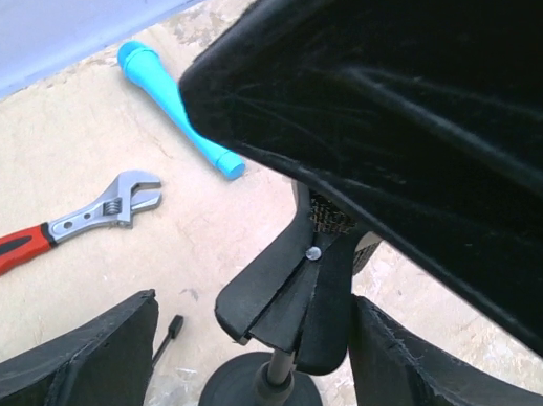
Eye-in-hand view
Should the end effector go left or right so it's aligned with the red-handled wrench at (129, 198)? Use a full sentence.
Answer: To center on the red-handled wrench at (129, 198), the arm must translate left.
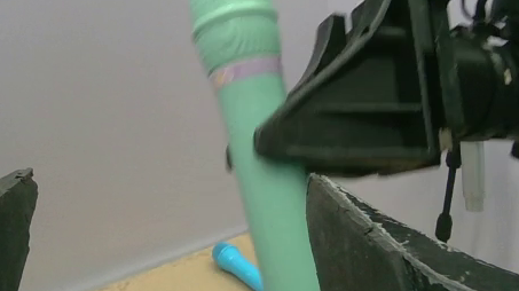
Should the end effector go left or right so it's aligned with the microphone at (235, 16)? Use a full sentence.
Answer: To center on the microphone at (235, 16), the arm must translate right.
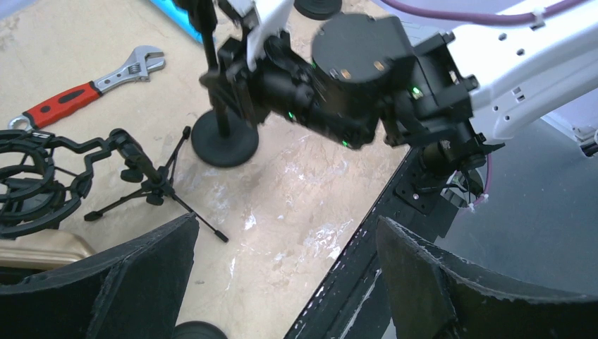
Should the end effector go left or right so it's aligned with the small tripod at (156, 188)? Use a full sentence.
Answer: To center on the small tripod at (156, 188), the arm must translate left.
